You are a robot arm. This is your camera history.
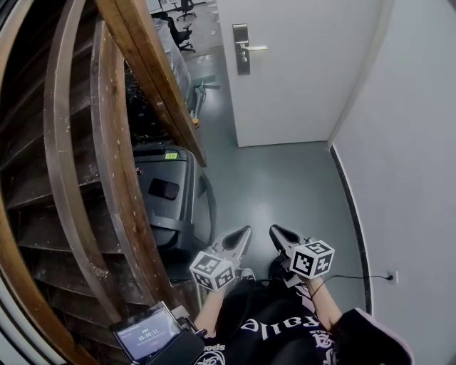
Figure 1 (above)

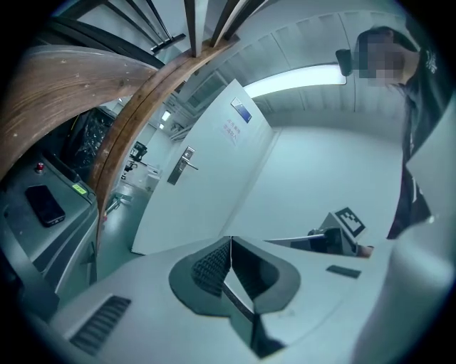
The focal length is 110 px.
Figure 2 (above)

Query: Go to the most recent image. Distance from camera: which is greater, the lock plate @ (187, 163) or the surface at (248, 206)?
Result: surface at (248, 206)
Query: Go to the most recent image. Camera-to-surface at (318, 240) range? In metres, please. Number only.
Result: 0.111
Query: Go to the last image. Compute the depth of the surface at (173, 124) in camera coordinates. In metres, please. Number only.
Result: 4.194
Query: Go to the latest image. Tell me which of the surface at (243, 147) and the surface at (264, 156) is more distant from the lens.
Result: surface at (264, 156)
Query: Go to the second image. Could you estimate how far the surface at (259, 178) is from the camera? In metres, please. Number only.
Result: 1.272
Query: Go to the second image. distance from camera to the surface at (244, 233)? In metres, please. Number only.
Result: 1.114
